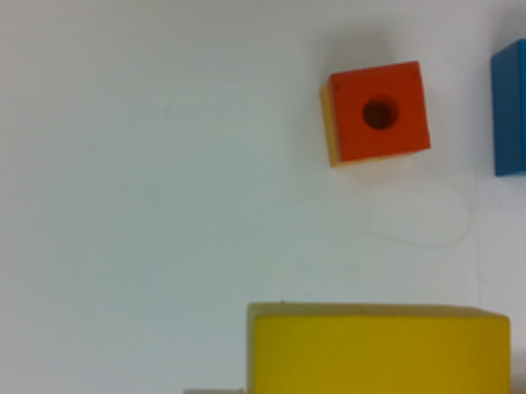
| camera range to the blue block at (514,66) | 28.9 cm |
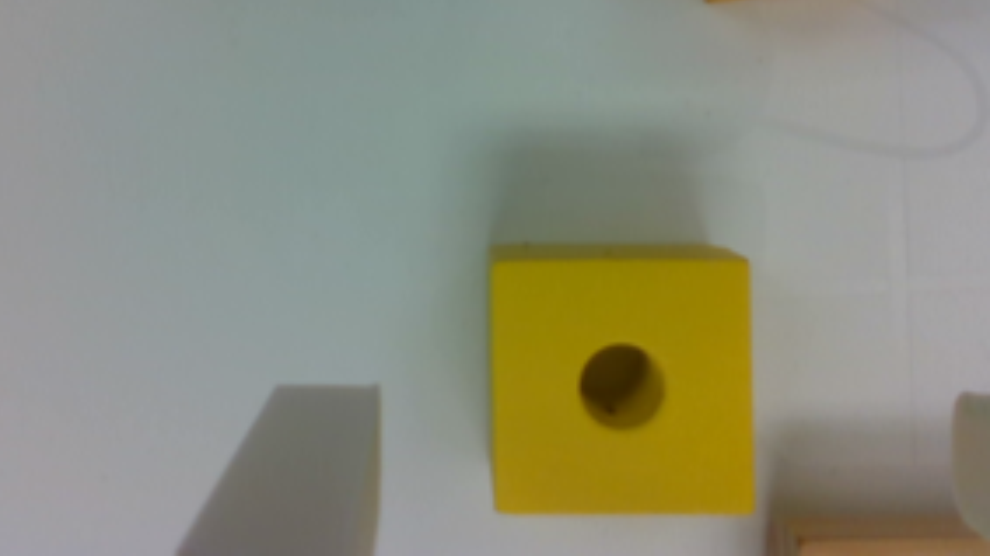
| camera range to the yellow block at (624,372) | 22.4 cm |
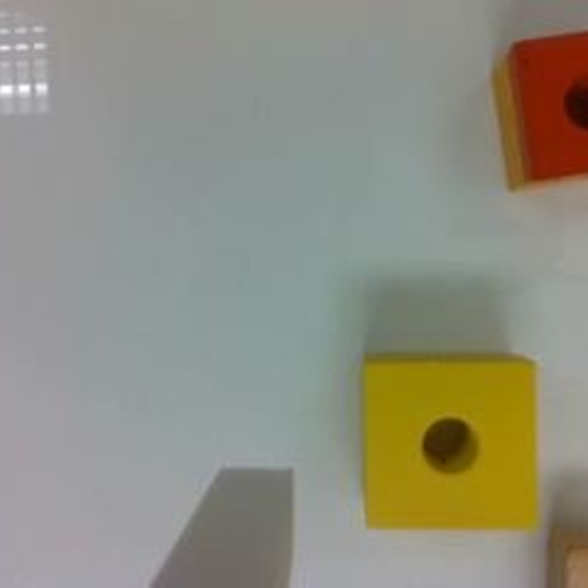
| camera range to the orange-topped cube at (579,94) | 22.7 cm |
